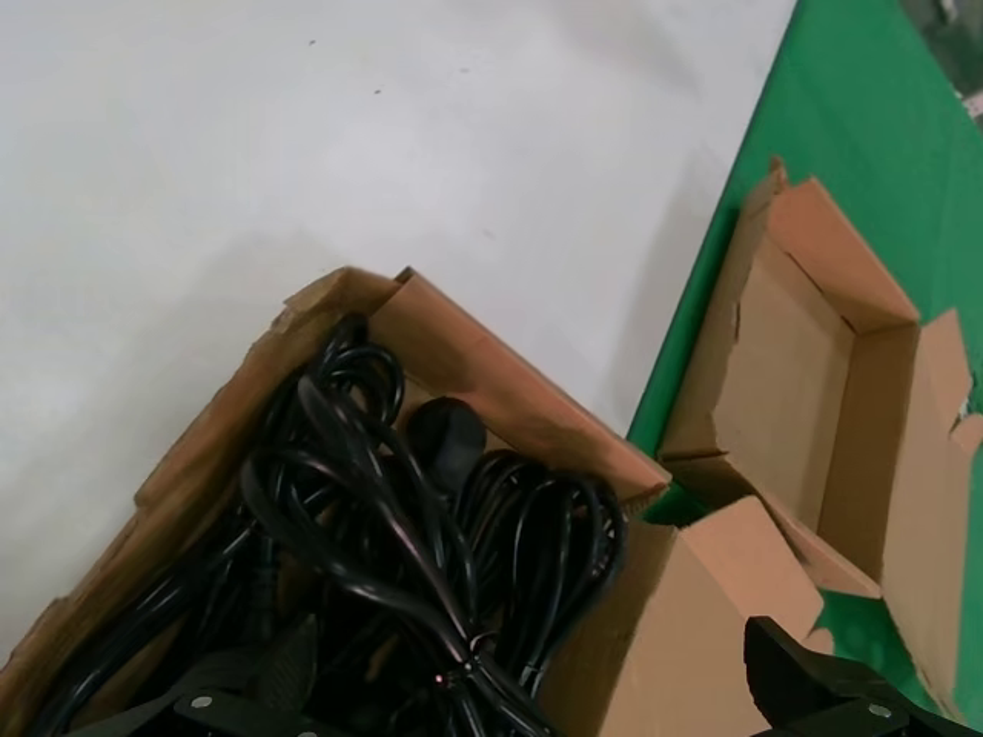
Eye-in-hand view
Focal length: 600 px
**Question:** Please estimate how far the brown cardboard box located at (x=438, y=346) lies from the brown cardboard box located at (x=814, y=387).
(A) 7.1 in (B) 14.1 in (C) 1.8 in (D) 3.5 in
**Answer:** B

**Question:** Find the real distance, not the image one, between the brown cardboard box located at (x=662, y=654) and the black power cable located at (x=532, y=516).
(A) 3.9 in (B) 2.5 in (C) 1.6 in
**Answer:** A

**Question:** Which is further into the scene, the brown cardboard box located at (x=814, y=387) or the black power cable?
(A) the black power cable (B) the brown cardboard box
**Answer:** B

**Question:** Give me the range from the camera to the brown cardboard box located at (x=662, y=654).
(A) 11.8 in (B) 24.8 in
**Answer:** A

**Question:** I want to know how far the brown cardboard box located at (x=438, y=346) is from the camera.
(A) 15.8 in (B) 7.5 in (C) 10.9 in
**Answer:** C

